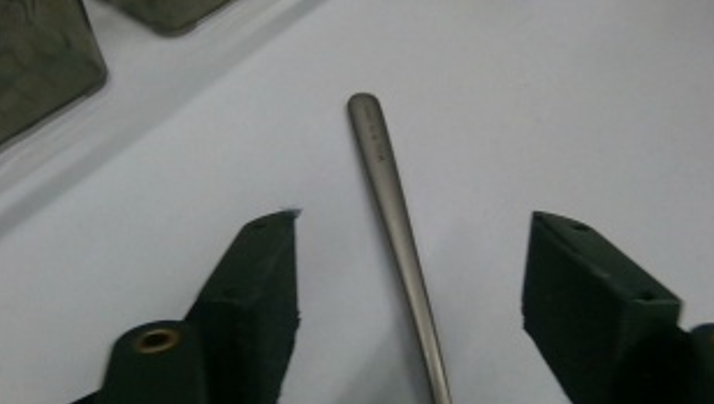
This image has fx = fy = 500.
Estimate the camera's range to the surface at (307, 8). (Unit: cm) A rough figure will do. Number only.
24

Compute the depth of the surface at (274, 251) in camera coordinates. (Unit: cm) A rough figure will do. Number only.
9

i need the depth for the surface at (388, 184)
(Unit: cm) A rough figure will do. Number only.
18

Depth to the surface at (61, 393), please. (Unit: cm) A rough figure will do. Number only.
13

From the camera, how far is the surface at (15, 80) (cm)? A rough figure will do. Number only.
17

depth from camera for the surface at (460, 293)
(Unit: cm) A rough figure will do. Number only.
16

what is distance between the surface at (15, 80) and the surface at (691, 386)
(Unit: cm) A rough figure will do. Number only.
20

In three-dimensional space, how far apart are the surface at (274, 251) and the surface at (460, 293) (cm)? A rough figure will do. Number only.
9

